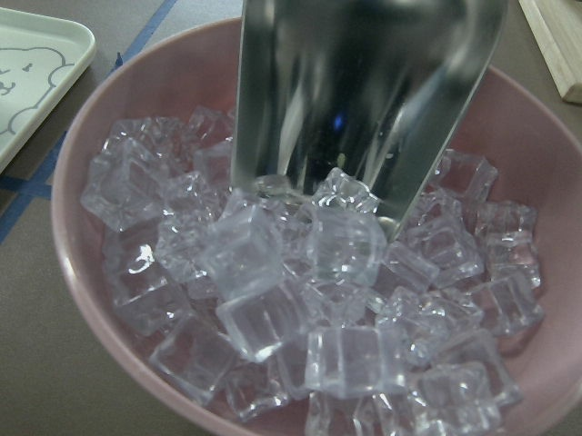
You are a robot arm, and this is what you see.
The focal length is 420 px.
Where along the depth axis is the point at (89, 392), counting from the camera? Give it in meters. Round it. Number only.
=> 0.19
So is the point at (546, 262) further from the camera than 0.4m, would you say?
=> No
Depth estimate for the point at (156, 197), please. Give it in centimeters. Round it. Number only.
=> 17
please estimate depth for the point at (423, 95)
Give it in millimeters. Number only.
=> 178
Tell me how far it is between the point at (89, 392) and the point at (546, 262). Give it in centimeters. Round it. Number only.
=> 21
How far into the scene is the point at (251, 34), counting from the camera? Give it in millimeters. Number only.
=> 169
